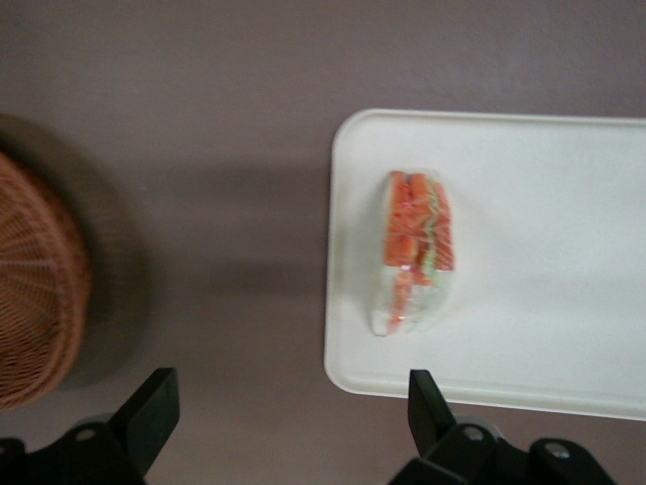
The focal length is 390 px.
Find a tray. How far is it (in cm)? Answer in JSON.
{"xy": [565, 344], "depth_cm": 36.1}
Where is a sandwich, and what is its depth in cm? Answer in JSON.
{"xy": [415, 253], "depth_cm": 25.5}
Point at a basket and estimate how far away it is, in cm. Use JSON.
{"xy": [35, 283], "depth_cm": 38.4}
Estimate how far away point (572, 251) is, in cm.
33.6
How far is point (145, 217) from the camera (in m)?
0.37
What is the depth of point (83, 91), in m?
0.34
